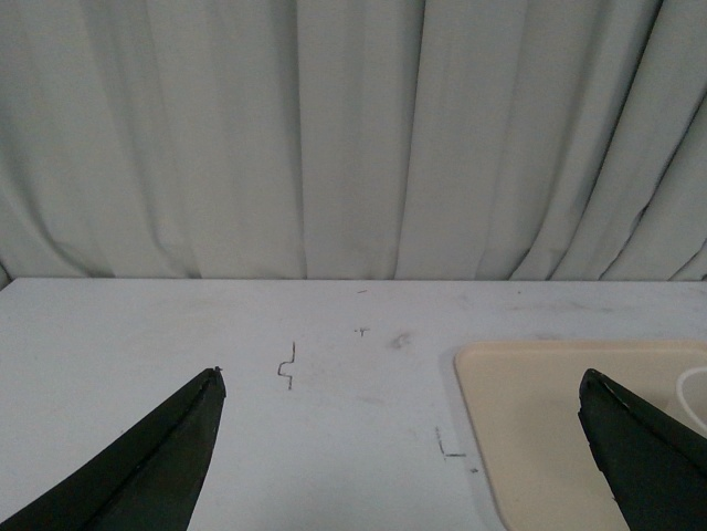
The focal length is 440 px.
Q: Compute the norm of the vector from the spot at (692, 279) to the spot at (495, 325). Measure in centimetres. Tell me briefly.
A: The vector from the spot at (692, 279) to the spot at (495, 325) has a length of 32.8cm.
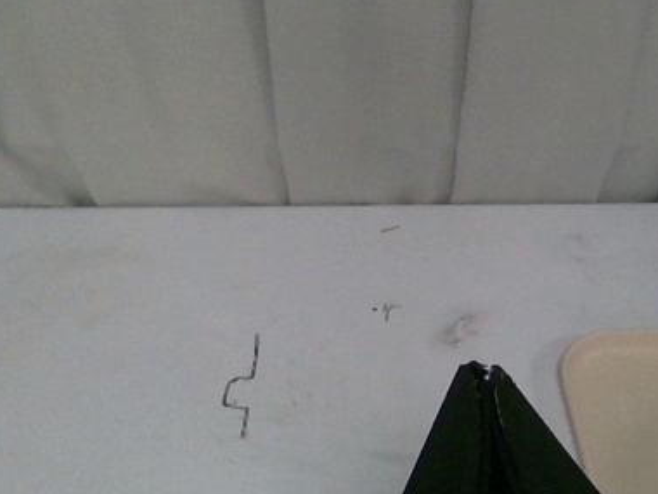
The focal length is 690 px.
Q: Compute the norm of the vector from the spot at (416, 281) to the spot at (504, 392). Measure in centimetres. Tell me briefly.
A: The vector from the spot at (416, 281) to the spot at (504, 392) has a length of 36.0cm.
